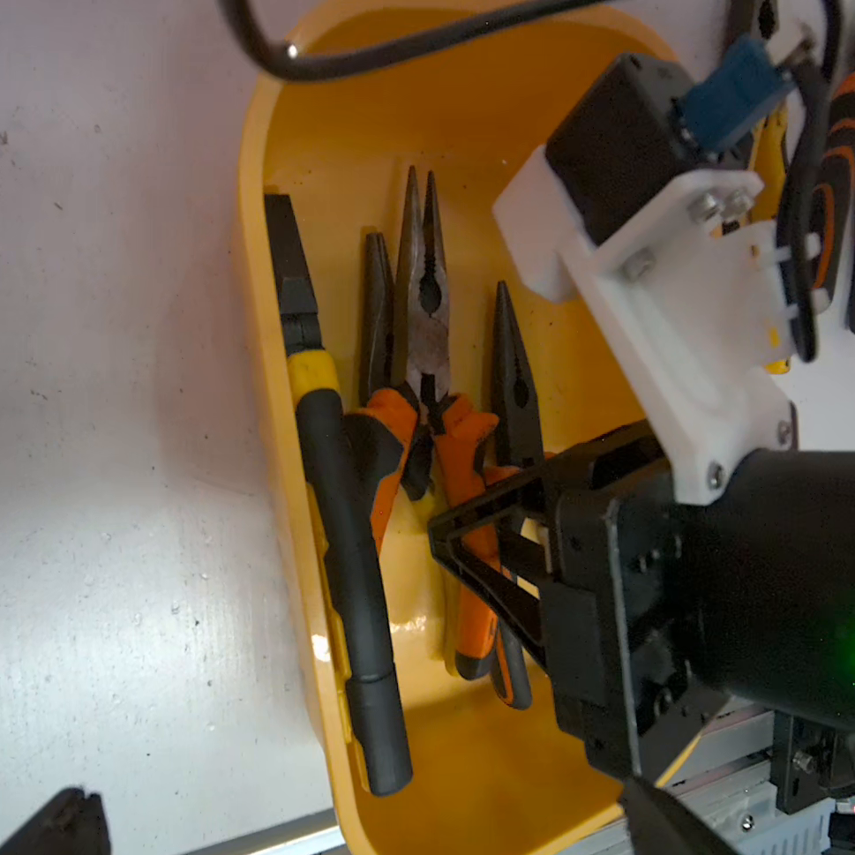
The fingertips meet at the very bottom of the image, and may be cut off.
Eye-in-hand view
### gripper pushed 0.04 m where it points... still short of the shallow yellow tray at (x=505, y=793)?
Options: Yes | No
Yes

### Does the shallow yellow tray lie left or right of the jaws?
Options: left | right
right

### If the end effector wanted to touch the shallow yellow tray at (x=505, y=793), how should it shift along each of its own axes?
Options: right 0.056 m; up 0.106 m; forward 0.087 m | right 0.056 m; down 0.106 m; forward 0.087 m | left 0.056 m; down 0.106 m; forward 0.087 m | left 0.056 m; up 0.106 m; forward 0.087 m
right 0.056 m; down 0.106 m; forward 0.087 m

